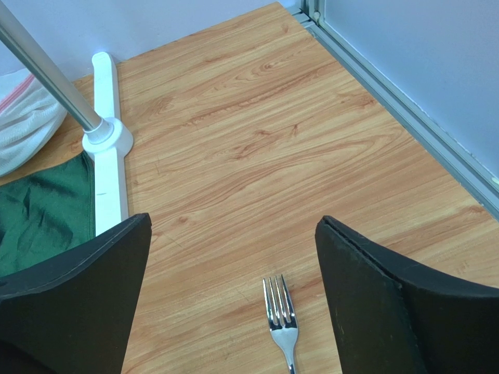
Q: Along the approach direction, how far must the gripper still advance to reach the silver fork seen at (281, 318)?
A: 1.0 cm
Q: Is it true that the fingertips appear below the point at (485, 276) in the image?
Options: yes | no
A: no
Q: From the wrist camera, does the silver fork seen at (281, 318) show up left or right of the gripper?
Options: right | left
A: right
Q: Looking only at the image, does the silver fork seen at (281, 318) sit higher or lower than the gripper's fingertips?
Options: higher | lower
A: lower
